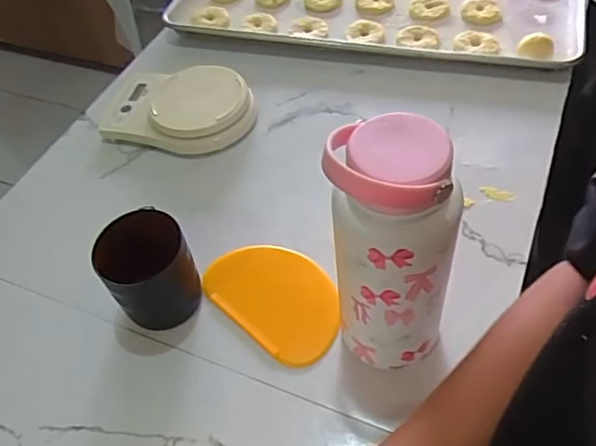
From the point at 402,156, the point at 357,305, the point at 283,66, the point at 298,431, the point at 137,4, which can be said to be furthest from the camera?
the point at 137,4

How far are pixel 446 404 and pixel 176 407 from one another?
0.273 m

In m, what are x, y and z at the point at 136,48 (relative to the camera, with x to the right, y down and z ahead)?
(-0.508, -0.549, 1.782)

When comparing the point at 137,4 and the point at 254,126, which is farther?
the point at 137,4

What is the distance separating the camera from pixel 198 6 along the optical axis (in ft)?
2.902

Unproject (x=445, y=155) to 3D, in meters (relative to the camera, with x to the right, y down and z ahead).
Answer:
(0.089, -0.041, 0.341)

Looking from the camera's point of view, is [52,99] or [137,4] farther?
[52,99]

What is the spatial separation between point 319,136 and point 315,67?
0.502 feet

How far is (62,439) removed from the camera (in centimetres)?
49.6

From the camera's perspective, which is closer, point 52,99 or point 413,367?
point 413,367

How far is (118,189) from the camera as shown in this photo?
69.5 cm

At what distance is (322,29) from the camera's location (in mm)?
832

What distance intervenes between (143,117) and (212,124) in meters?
0.095

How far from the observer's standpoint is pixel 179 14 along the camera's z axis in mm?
860

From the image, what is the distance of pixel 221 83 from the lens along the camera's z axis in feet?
2.372

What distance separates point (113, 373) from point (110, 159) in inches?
11.71

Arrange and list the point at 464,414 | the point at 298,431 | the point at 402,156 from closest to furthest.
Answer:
the point at 464,414 → the point at 402,156 → the point at 298,431

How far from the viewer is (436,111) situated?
716mm

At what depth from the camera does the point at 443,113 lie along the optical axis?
0.716 meters

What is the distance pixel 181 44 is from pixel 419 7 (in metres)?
0.361

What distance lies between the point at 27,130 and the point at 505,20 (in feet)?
6.685

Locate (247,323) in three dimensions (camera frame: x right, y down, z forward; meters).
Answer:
(-0.049, 0.097, 0.549)

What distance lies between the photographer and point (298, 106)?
0.746 metres
